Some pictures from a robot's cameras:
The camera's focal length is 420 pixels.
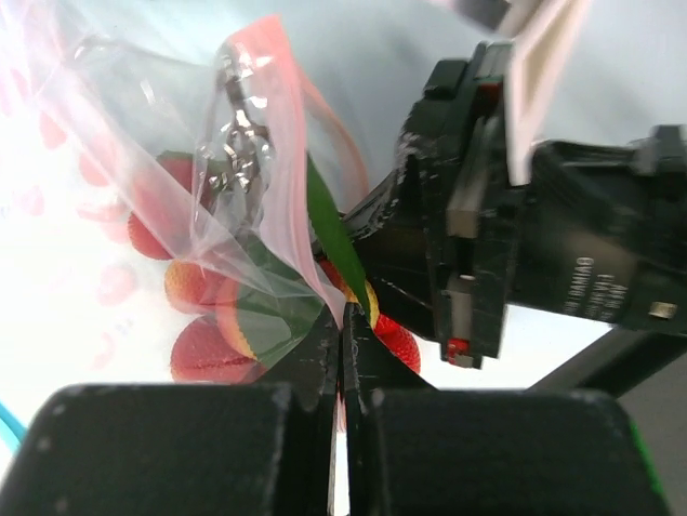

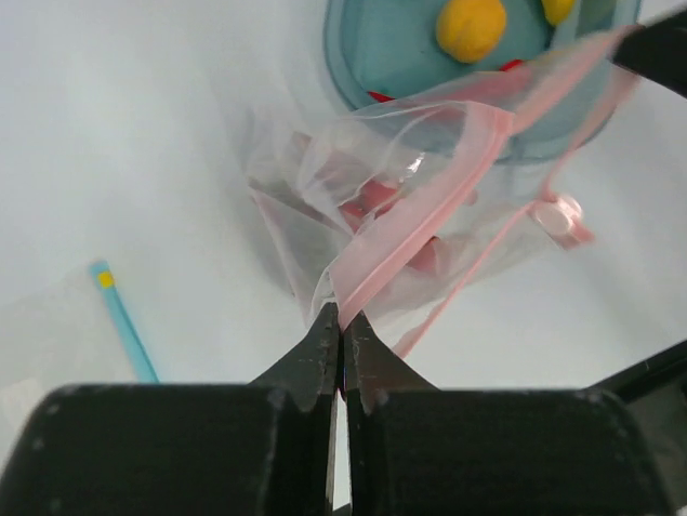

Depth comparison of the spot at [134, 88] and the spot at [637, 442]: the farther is the spot at [134, 88].
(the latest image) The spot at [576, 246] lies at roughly 42.8 centimetres from the camera.
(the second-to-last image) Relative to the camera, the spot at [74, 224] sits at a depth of 25.7 centimetres.
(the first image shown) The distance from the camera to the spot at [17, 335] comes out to 27.8 centimetres.
